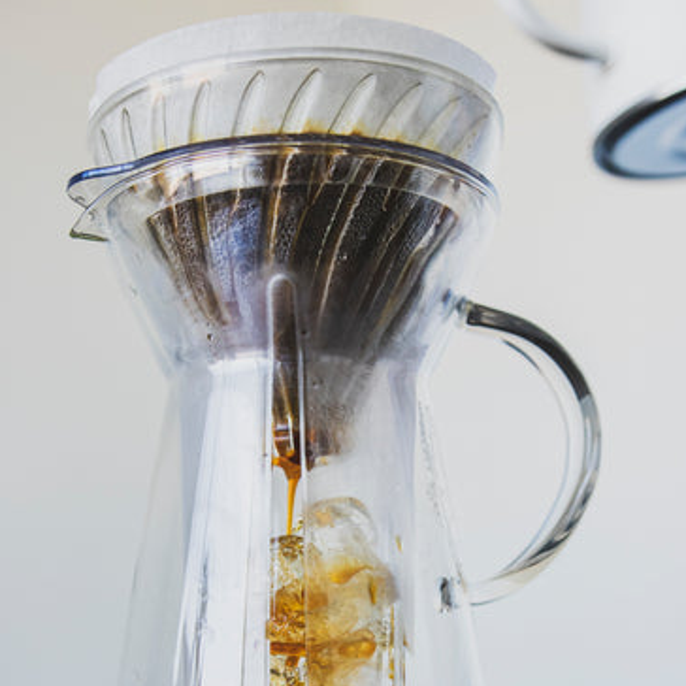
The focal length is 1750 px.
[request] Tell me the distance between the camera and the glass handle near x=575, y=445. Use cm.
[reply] It's about 48.2 centimeters away.
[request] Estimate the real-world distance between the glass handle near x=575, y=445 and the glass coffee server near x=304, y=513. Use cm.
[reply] approx 8.6 centimeters
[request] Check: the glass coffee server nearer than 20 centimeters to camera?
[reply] Nope
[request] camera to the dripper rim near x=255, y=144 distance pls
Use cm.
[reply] Approximately 42.9 centimeters.
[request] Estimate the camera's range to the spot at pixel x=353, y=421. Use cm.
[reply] Looks like 45.2 centimeters.
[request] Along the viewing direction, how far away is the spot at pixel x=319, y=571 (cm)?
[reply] Roughly 44.0 centimeters.
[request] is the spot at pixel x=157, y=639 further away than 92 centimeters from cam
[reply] Nope
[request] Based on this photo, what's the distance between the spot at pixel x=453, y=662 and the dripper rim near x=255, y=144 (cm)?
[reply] Close to 14.5 centimeters.
